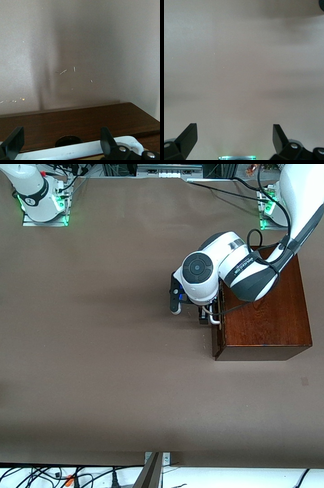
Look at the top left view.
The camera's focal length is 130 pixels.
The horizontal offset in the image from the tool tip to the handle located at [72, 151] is 13 millimetres right.
